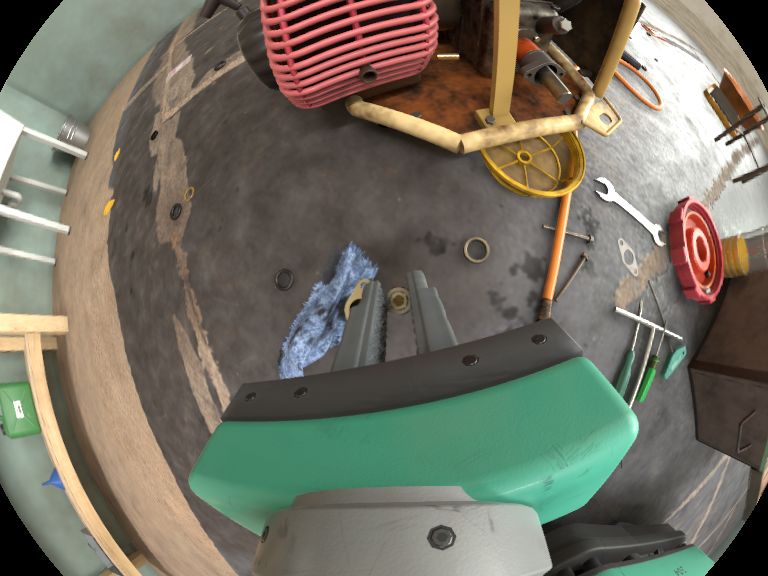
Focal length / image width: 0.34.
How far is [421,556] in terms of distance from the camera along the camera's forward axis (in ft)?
0.067

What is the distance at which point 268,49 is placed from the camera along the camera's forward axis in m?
0.144

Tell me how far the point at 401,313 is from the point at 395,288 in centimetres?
1.8

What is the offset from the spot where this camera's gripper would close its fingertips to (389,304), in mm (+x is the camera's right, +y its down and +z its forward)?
(-5, 9, -1)

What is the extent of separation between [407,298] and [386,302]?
0.015m

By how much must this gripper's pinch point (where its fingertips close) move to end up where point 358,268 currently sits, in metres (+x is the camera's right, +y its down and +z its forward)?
(-0.039, -0.025, 0.113)

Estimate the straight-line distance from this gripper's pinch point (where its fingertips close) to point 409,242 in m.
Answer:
0.129

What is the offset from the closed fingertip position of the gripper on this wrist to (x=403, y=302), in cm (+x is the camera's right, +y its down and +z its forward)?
(0.5, 0.8, -0.3)

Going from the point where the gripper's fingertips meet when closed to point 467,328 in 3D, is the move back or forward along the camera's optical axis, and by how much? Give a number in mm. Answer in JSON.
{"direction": "forward", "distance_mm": 97}

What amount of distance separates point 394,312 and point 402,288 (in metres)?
0.018

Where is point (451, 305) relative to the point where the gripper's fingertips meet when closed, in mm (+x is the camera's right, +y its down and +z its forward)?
(67, 17, 102)

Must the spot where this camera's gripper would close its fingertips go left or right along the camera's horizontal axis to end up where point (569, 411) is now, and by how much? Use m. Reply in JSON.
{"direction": "right", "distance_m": 0.028}

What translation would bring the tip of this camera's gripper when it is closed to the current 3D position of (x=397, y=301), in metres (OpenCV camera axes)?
(0.001, 0.007, 0.000)

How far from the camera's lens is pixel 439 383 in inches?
2.40

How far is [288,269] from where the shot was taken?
31.8 centimetres

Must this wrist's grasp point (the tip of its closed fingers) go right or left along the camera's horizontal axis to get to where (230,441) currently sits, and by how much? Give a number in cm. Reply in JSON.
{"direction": "left", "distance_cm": 5.2}

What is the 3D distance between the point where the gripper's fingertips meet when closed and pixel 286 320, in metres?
0.192

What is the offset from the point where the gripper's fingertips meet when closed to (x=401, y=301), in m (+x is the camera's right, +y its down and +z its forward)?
(0.003, 0.007, 0.000)

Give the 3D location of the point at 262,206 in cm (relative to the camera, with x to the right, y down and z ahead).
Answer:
(-17.6, -11.8, 33.7)

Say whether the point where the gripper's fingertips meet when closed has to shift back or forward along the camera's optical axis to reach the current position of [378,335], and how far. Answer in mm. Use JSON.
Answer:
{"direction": "back", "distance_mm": 54}
